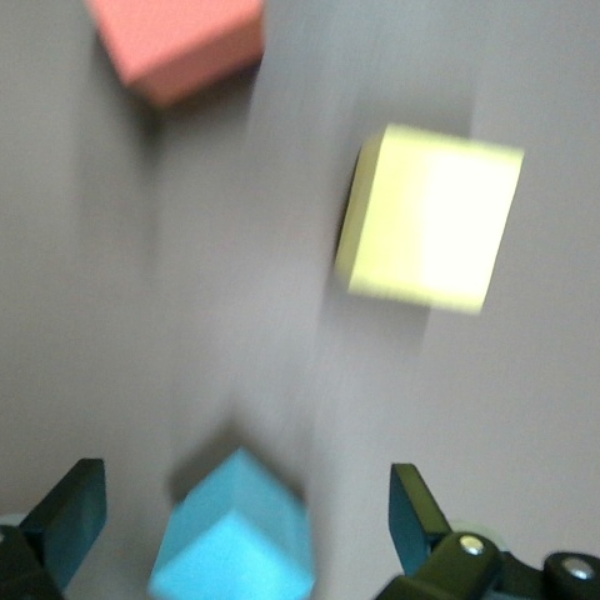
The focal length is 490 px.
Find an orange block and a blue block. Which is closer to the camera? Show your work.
Orange block: at (181, 44), depth: about 19.1 cm
Blue block: at (235, 531), depth: about 23.8 cm
Comparison: 19.1 < 23.8
Answer: orange block
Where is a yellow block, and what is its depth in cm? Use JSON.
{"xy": [431, 219], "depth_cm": 20.5}
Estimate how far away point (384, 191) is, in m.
0.203
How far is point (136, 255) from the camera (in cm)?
26.5
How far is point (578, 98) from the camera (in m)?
0.250
